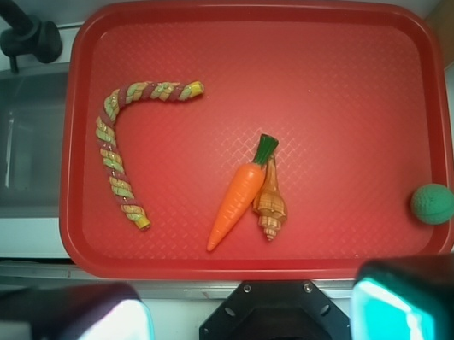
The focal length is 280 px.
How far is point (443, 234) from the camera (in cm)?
27.6
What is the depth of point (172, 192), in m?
0.289
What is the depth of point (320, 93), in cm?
30.5
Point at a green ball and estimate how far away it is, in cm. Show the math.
Location: (433, 204)
Endpoints: (433, 184), (433, 225)
Apparent span = 225 - 184 = 41 px
Physical span ≈ 4.0 cm
Distance = focal length * physical span / apparent span = 280 * 4.0 / 41 = 27.3 cm
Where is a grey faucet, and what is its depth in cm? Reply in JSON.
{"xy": [27, 32], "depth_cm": 26.8}
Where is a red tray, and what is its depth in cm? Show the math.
Location: (335, 44)
Endpoints: (64, 139), (451, 139)
Apparent span = 451 - 64 = 387 px
Physical span ≈ 39.9 cm
Distance = focal length * physical span / apparent span = 280 * 39.9 / 387 = 28.9 cm
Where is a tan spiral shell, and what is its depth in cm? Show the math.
Location: (271, 202)
Endpoints: (253, 201), (280, 194)
Apparent span = sqrt((280 - 253)^2 + (201 - 194)^2) = 28 px
Physical span ≈ 2.7 cm
Distance = focal length * physical span / apparent span = 280 * 2.7 / 28 = 27.0 cm
